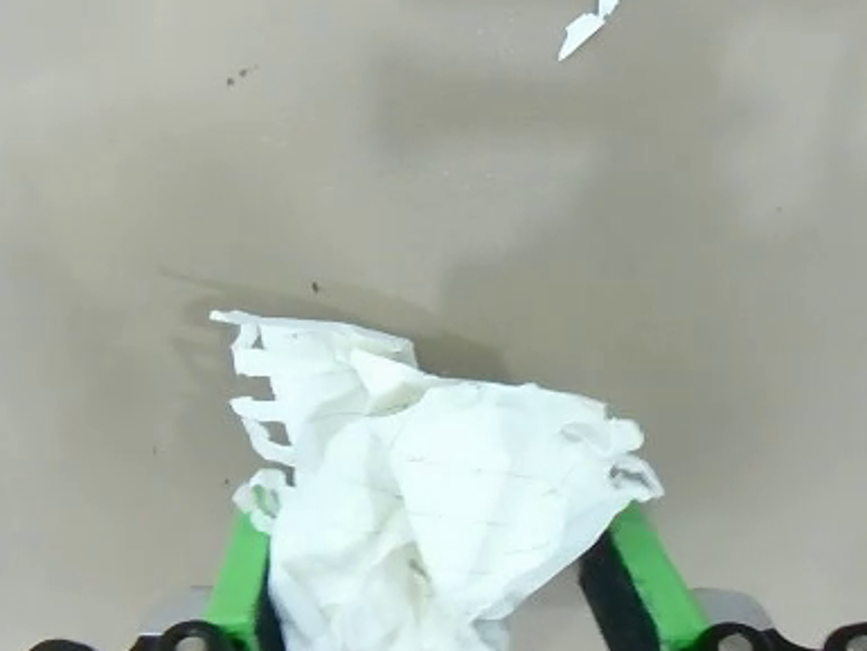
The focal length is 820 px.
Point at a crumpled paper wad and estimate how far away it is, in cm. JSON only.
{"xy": [433, 532], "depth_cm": 11.7}
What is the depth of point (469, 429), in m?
0.120
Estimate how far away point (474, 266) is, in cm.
13.3
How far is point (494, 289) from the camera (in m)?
0.134
